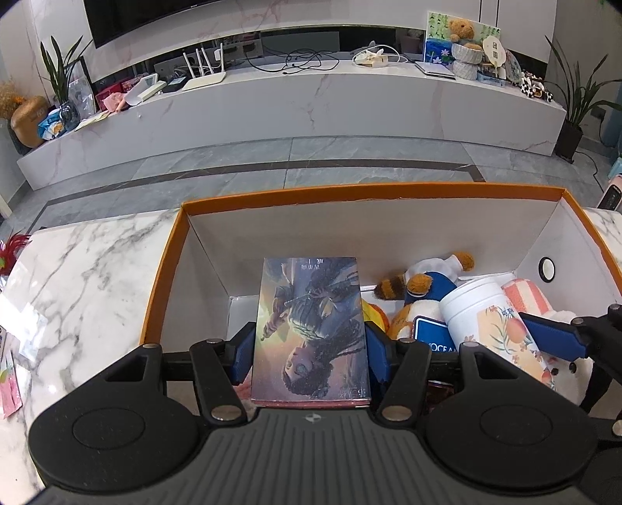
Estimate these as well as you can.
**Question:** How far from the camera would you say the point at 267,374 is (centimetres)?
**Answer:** 11.0

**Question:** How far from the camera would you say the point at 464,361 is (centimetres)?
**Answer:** 7.8

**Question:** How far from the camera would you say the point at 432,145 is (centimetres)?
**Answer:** 97.8

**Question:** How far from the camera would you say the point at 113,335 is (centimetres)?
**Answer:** 20.6

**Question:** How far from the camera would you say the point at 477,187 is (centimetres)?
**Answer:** 14.2

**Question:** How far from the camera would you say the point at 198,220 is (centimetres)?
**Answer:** 15.4

